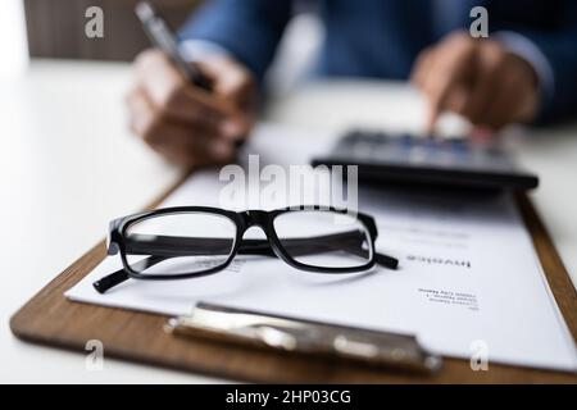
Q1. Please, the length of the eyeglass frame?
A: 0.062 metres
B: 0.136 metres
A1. B

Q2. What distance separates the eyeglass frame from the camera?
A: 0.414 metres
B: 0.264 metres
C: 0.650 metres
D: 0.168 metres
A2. A

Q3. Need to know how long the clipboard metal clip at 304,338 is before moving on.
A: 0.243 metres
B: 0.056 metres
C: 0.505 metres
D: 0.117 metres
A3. D

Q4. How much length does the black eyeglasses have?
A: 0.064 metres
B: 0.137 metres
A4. B

